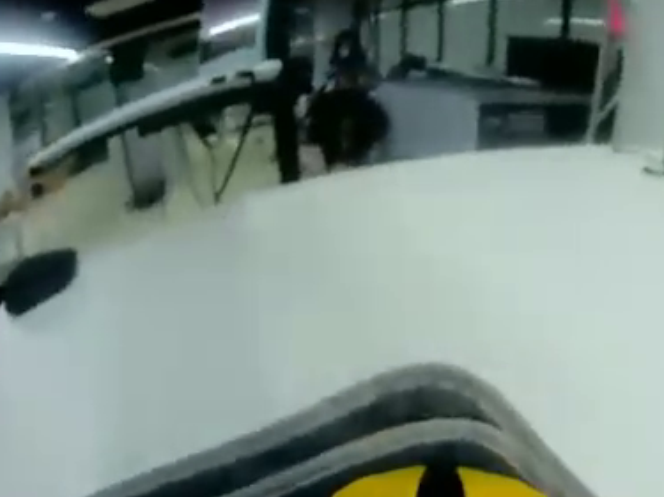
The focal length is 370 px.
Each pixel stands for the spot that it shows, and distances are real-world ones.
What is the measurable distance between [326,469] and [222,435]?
0.057 m

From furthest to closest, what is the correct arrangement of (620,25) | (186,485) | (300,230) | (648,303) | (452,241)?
(620,25) → (300,230) → (452,241) → (648,303) → (186,485)

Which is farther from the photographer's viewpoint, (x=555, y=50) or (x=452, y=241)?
(x=555, y=50)

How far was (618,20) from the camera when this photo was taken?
1.490 m

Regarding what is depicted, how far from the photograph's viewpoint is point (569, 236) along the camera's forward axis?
249 mm

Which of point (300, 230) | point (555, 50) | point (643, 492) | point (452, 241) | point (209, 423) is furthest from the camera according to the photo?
point (555, 50)

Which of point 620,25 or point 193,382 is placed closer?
point 193,382

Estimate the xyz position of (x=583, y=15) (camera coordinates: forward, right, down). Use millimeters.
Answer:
(2255, 1941, -2162)

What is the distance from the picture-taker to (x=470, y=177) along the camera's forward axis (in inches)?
14.92

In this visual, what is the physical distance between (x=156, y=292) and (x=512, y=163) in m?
0.411

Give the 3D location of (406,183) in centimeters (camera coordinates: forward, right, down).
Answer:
(37.5, 7.4, -6.8)

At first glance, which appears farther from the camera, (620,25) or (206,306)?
(620,25)

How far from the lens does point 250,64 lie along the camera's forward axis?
1.098ft

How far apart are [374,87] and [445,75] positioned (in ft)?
1.587

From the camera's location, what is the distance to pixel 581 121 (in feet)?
6.308

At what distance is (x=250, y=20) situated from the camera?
0.332 m

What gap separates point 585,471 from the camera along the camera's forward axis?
94 mm

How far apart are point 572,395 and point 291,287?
168 millimetres

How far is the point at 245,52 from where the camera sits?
1.123ft

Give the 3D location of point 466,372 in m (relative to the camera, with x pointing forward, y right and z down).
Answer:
(0.148, 0.057, 0.053)

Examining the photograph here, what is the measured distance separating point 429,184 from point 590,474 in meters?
0.311

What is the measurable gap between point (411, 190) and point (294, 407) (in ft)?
0.846

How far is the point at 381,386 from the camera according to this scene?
14.9 centimetres
